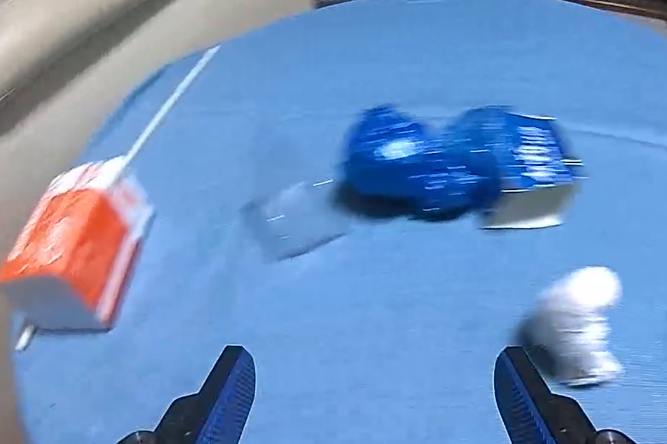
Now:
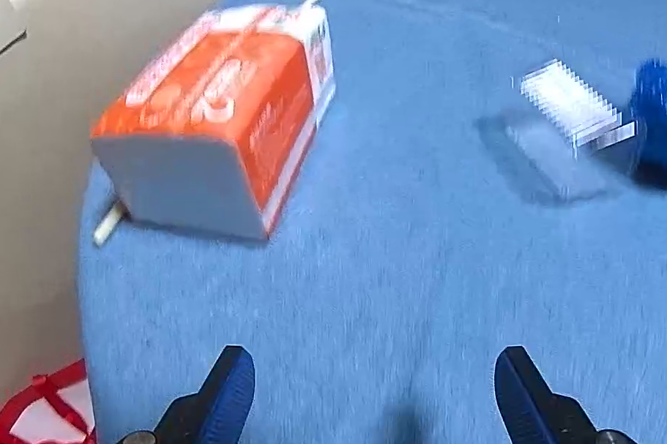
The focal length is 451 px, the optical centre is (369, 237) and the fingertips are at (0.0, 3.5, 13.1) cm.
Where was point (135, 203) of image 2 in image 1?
[37, 319]
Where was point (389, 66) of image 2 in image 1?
[194, 176]
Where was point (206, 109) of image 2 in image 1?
[47, 255]
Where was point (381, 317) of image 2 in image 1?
[172, 363]
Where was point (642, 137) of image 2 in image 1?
[353, 181]
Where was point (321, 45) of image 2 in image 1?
[124, 185]
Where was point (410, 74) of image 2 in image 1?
[207, 180]
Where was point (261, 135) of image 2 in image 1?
[82, 264]
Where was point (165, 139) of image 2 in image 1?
[29, 279]
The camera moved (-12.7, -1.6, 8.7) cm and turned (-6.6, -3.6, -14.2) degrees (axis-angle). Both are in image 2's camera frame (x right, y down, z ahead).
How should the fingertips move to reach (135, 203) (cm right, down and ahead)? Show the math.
Match in image 1: (37, 319)
Lens distortion: too large to triangulate
Estimated depth ≈ 20.2 cm
Right of the camera ≈ -11.7 cm
Down from the camera ≈ -1.7 cm
Offset = (right, down, depth) − fingertips = (-11.7, -1.7, 20.2) − (0.0, 3.5, 13.1) = (-11.7, -5.2, 7.1) cm
Between the fingers? no
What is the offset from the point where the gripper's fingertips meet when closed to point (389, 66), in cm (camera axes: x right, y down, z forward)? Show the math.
Match in image 1: (194, 176)
Lens distortion: too large to triangulate
Estimated depth ≈ 30.5 cm
Right of the camera ≈ 1.4 cm
Down from the camera ≈ -12.2 cm
Offset = (right, down, depth) − fingertips = (1.4, -12.2, 30.5) − (0.0, 3.5, 13.1) = (1.4, -15.7, 17.4) cm
Between the fingers? no
